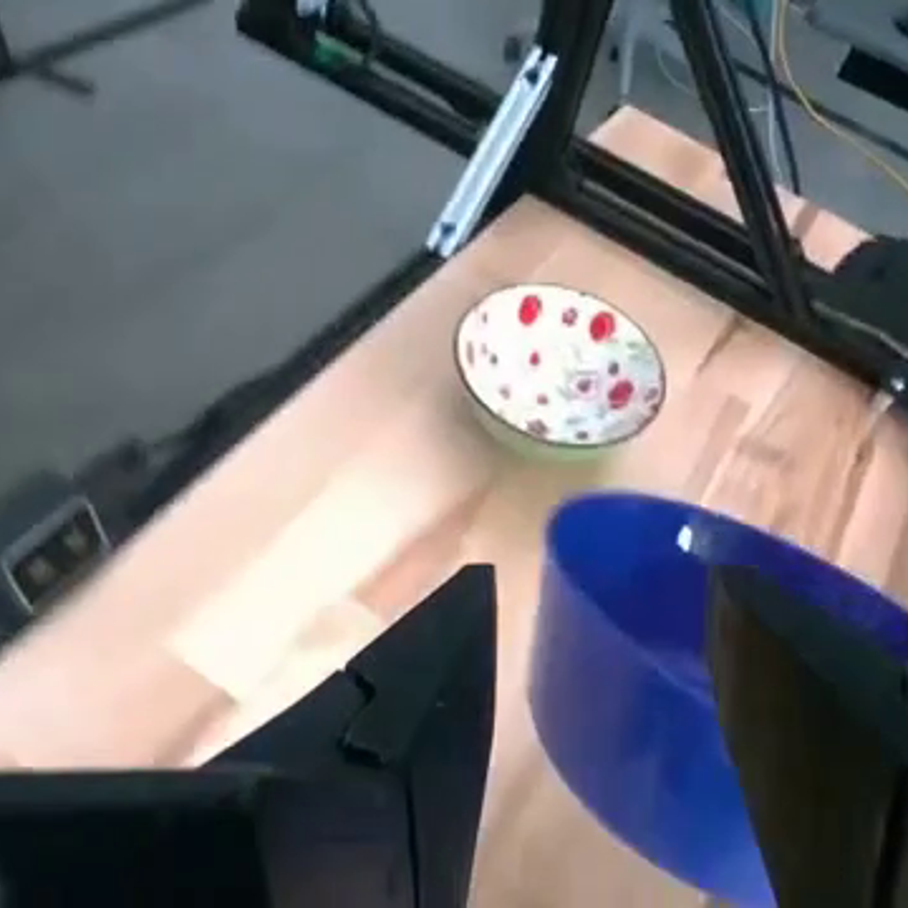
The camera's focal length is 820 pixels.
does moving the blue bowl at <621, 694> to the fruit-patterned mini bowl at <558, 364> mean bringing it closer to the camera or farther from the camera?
farther
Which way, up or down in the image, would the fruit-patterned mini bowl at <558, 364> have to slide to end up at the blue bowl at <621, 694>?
down
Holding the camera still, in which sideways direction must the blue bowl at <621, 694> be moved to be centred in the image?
left
